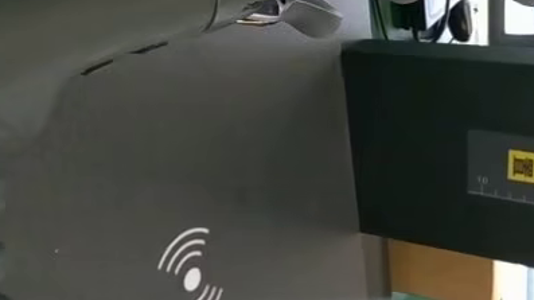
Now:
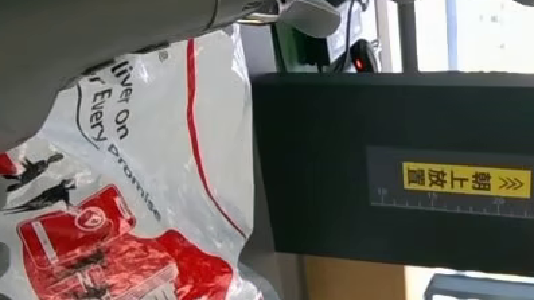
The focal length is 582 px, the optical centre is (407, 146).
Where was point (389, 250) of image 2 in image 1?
[486, 245]
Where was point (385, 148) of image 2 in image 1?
[489, 133]
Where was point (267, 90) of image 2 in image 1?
[360, 60]
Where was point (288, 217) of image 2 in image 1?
[375, 198]
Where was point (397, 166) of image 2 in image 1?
[502, 153]
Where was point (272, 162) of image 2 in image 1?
[362, 139]
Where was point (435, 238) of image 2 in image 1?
out of view
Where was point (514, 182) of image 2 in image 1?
out of view
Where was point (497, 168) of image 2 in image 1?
out of view
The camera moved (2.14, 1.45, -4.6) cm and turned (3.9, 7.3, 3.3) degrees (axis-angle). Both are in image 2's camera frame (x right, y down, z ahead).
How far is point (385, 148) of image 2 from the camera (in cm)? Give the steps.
In image 1: (489, 133)
Lens distortion: small
Without the rotation = (489, 133) rotated by (-3.9, -7.3, -3.3) degrees = (415, 170)
Shift in x = 415 - 385 = 30 px
Pixels from centre = 415 - 407 = 8 px
Depth = (focal length * move right - pixels from centre * move ahead) / shift = (582 * 2.14 - 8 * (-4.6)) / 30 = (1245.48 - (-36.8)) / 30 = 1282.28 / 30 = 42.7 cm
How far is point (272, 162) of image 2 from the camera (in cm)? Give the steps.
In image 1: (362, 139)
Lens distortion: small
Without the rotation = (362, 139) rotated by (-3.9, -7.3, -3.3) degrees = (287, 184)
Shift in y = 184 - 162 = 22 px
Pixels from centre = 184 - 146 = 38 px
Depth = (focal length * move down - pixels from centre * move ahead) / shift = (582 * 1.45 - 38 * (-4.6)) / 22 = (843.9 - (-174.8)) / 22 = 1018.7 / 22 = 46.3 cm
